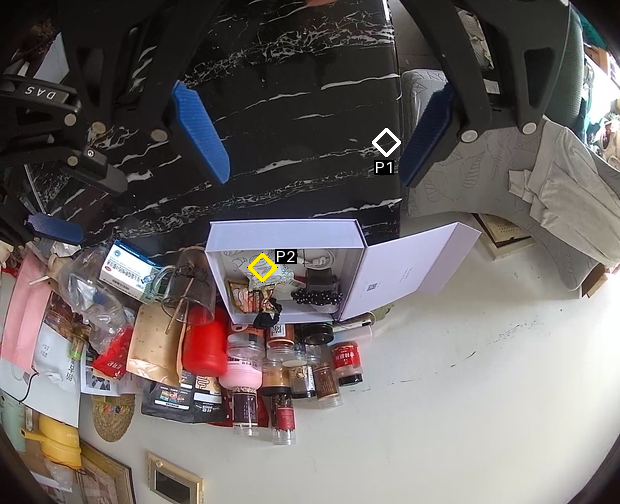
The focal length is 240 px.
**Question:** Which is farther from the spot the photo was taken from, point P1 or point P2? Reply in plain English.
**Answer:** Point P2, by depth.

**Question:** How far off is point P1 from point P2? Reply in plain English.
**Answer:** They're about 24.9 cm apart.

